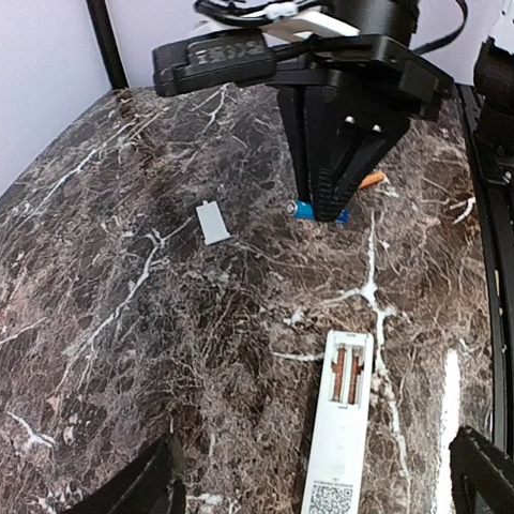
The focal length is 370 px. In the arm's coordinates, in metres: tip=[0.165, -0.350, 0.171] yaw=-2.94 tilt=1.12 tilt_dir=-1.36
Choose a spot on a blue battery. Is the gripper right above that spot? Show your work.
Blue battery: at (303, 209)
Spot straight below the gripper: (323, 488)
Offset right in the picture ≈ -0.007 m
Offset up in the picture ≈ 0.144 m
Picture right, in the arm's axes = (cos(yaw), sin(yaw)) = (cos(-2.94), sin(-2.94)) = (-0.980, -0.200)
Picture up, in the arm's axes = (-sin(yaw), cos(yaw)) = (0.200, -0.980)
Move = offset right × picture right + offset up × picture up = -0.007 × (-0.980, -0.200) + 0.144 × (0.200, -0.980) = (0.036, -0.140) m
New position = tip + move = (0.165, -0.350) + (0.036, -0.140) = (0.201, -0.490) m
Length of the move = √(0.036² + (-0.140)²) = 0.145 m
Lined up (within 0.02 m)? 0.145 ≥ 0.02, so no
